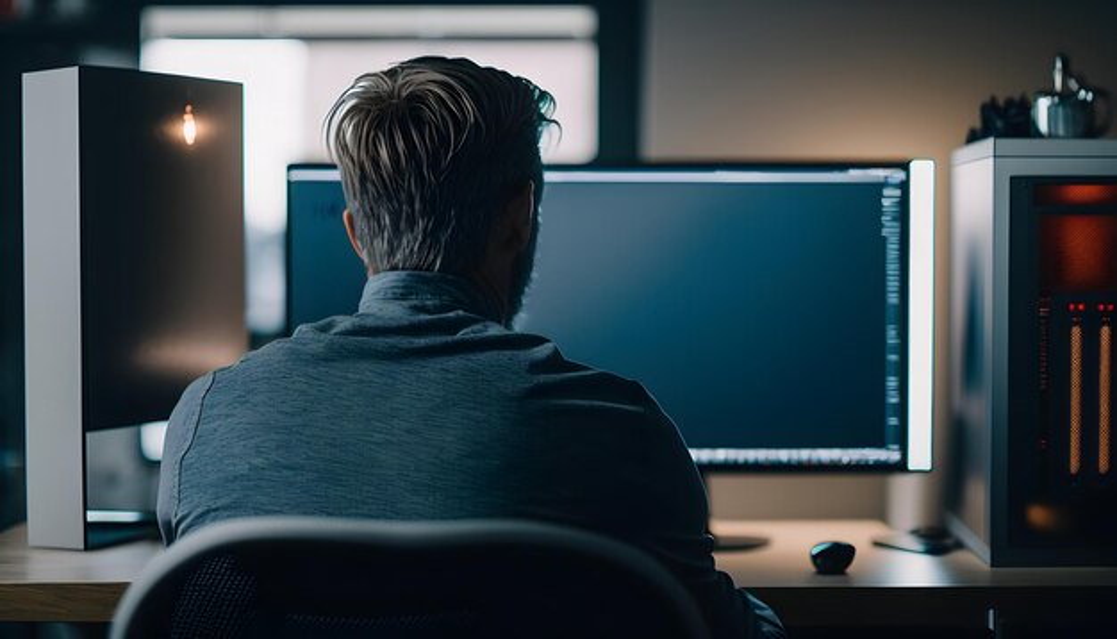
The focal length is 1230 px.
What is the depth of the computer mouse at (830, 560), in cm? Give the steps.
Edges: (809, 555), (855, 555)
Physical size ≈ 5.7 cm
Size in the image = 855 - 809 = 46 px
Depth = focal length × physical size / size in the image = 1230 × 5.7 / 46 = 152.4 cm
